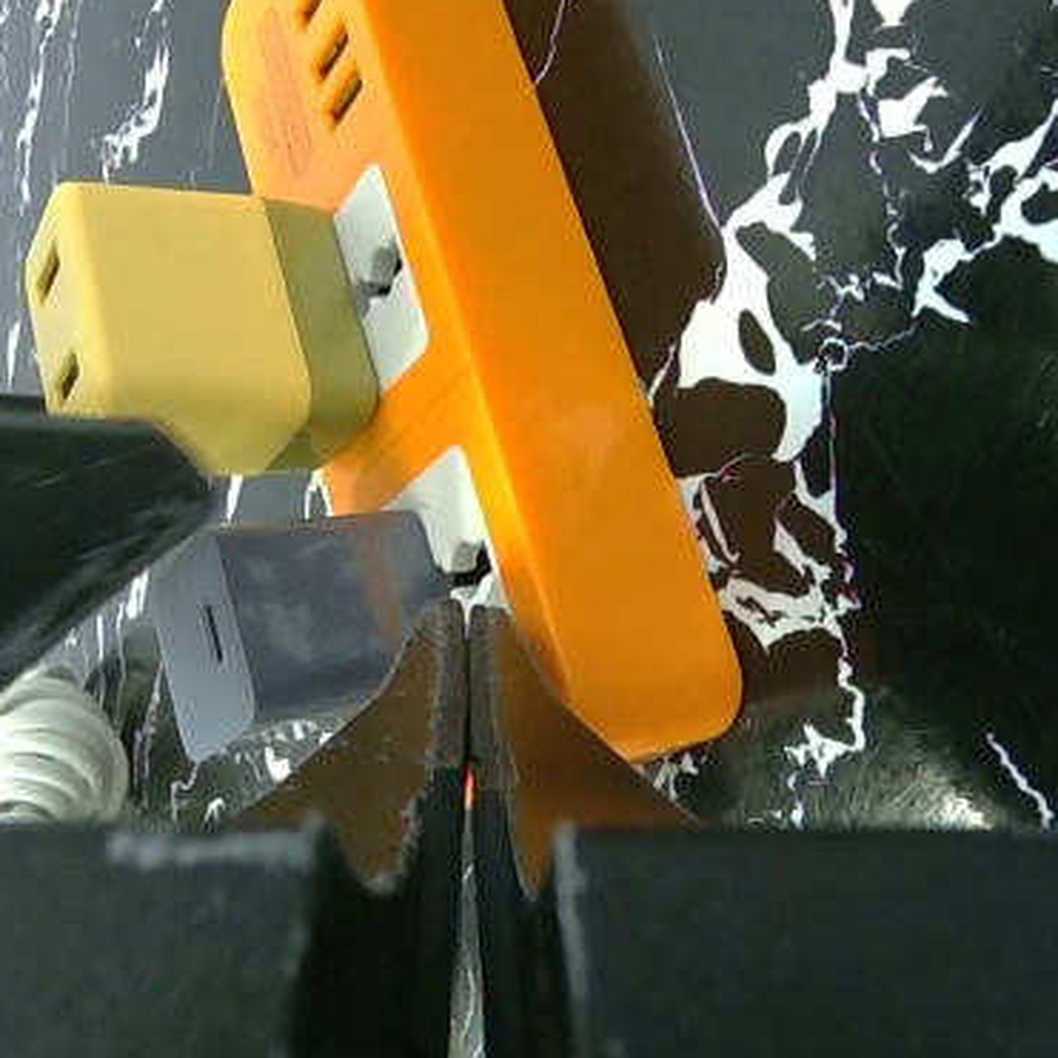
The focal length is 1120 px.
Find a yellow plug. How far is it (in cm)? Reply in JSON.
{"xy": [195, 312], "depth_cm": 16.4}
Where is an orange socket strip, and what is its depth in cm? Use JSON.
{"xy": [372, 52], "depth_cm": 17.5}
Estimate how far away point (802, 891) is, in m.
0.03
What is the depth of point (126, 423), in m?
0.13
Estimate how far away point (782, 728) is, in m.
0.15
